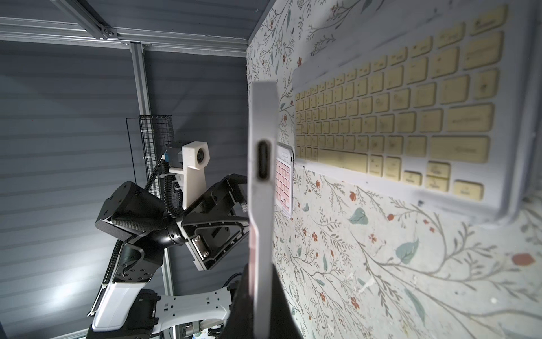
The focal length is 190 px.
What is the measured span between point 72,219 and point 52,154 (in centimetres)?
21.8

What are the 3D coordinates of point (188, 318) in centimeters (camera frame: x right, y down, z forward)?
(-19.1, 36.6, 49.0)

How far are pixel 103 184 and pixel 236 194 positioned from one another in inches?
25.05

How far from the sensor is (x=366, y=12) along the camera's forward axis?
19.8 centimetres

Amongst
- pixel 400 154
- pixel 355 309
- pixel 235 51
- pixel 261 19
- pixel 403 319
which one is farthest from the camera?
pixel 235 51

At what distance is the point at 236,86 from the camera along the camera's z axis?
2.481 feet

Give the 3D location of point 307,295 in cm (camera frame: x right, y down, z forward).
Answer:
(9.2, 24.3, 38.4)

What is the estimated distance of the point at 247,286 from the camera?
0.074 m

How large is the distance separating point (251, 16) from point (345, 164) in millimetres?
533

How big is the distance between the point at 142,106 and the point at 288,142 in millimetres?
548

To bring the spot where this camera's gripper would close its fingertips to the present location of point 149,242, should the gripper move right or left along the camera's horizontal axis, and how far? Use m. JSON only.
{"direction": "left", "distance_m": 0.172}

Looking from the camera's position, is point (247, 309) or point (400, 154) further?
point (400, 154)

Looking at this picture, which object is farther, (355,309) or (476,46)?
(355,309)

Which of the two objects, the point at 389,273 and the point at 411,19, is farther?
the point at 389,273

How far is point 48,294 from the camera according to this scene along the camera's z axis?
0.683m

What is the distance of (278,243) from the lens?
1.734 ft

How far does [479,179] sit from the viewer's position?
0.109 m

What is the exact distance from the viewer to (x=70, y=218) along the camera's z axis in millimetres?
665

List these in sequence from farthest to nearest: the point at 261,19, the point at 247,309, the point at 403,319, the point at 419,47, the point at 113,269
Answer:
1. the point at 261,19
2. the point at 113,269
3. the point at 403,319
4. the point at 419,47
5. the point at 247,309

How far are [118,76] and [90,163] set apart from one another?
0.294 metres

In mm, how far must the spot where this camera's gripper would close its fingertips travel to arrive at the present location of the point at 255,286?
41

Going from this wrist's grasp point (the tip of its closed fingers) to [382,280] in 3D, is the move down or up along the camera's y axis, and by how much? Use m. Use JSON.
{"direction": "down", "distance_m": 0.067}

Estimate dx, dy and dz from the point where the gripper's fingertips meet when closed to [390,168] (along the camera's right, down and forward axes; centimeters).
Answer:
(10.9, -4.9, 6.6)

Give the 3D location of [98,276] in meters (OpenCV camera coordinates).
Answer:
(-0.626, 0.395, 0.727)

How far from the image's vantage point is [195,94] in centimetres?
71.9

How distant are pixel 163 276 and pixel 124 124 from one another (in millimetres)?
580

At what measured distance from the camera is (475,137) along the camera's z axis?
108 mm
